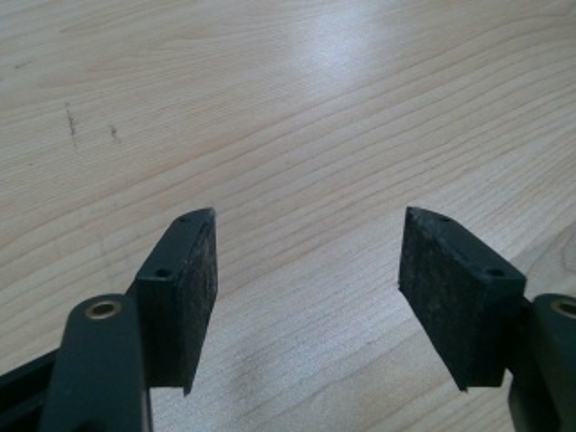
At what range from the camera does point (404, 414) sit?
13.2 cm

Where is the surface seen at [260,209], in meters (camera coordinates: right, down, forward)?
(-0.013, -0.003, 0.178)

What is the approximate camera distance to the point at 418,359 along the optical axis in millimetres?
142

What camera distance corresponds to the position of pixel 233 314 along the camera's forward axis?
0.496 feet

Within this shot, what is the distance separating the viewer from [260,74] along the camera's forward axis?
23.1 cm

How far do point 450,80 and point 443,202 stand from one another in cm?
8.7

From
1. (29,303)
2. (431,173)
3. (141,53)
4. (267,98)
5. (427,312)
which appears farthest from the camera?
(141,53)

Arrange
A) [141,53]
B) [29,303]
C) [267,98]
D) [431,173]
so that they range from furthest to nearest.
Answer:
[141,53]
[267,98]
[431,173]
[29,303]

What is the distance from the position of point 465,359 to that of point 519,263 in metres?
0.10

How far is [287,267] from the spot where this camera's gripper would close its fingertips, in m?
0.05

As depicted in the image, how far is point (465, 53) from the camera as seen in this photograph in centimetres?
23.8

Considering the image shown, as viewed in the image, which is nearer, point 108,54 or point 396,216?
point 396,216

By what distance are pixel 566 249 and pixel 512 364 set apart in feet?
0.39

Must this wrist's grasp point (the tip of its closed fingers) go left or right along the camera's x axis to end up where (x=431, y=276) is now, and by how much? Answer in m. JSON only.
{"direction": "right", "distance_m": 0.028}

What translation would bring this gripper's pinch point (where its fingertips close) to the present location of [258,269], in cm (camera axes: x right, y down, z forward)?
(-1.6, 1.4, 4.8)

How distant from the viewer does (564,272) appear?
6.27 inches

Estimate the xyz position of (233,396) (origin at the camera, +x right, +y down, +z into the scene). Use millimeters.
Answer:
(-19, 63, 135)

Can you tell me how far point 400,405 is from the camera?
13.3 centimetres

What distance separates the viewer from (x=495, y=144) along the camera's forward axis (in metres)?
0.20

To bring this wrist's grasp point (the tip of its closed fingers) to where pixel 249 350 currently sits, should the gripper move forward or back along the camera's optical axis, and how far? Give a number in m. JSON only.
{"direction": "forward", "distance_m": 0.030}

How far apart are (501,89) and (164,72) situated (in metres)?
0.19

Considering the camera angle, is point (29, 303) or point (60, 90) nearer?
point (29, 303)

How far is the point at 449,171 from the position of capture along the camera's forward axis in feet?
0.62

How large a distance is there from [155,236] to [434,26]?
217mm

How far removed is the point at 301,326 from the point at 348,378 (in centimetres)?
2.5

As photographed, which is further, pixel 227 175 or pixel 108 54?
pixel 108 54

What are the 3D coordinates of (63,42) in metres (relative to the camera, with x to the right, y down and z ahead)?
(-0.152, -0.118, 0.256)
